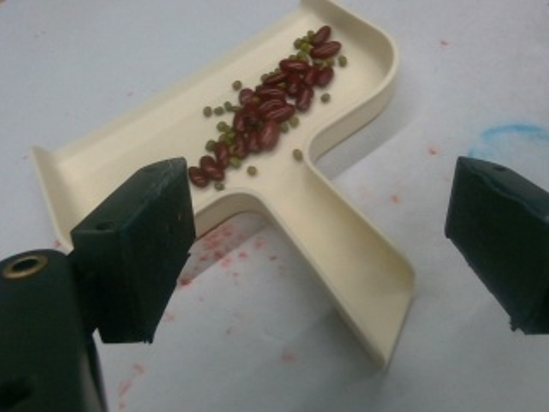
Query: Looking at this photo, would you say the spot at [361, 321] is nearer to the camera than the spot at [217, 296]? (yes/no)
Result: Yes
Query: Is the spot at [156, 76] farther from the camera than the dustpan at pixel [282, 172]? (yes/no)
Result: Yes
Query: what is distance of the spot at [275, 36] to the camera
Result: 22.4 centimetres
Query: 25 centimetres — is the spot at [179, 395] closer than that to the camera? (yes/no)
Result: Yes
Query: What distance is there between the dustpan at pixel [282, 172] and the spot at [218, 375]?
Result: 8.8 centimetres
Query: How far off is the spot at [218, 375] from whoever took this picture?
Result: 13.5 centimetres
